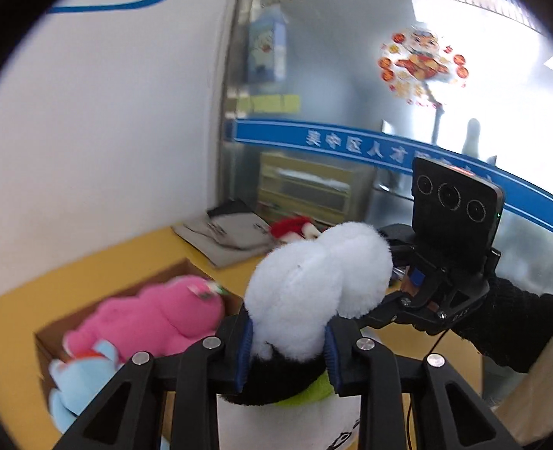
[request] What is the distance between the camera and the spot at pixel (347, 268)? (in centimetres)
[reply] 11.4 centimetres
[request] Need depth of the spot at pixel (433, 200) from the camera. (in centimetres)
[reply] 16.7 centimetres
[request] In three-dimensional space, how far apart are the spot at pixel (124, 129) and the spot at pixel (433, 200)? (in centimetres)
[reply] 89.0 centimetres
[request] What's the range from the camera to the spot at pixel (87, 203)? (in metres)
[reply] 0.629 metres
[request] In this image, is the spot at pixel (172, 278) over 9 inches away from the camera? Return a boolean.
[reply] True
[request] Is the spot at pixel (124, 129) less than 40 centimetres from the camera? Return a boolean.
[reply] False
